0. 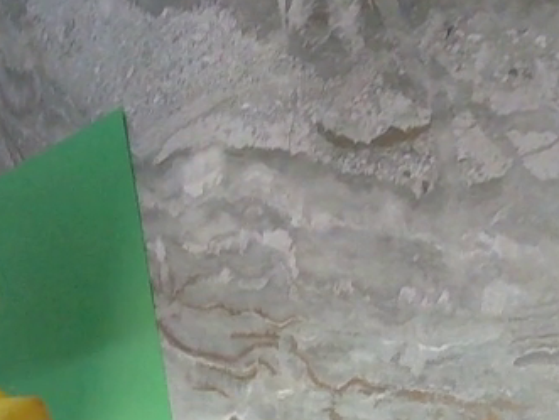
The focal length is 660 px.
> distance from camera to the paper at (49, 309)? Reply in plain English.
Looking through the camera, the paper at (49, 309) is about 31.2 centimetres away.
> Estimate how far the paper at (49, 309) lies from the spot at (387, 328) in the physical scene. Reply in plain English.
The real-world distance between the spot at (387, 328) and the paper at (49, 309) is approximately 18.1 centimetres.
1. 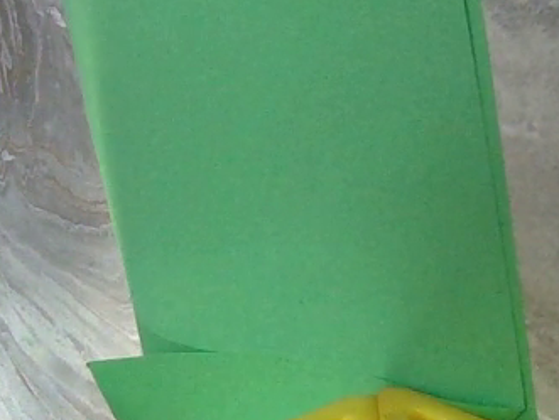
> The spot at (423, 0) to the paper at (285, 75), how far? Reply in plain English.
The segment joining the spot at (423, 0) and the paper at (285, 75) has a length of 2.7 centimetres.
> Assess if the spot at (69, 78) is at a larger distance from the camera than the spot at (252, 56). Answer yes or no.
yes
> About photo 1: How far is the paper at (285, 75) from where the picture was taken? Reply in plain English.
The paper at (285, 75) has a depth from the camera of 9.6 centimetres.
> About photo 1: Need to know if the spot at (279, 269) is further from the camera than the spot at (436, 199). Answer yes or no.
yes
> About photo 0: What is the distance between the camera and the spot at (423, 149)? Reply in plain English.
The range from the camera to the spot at (423, 149) is 17.9 centimetres.
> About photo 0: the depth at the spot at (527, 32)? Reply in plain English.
The camera depth at the spot at (527, 32) is 15.7 centimetres.
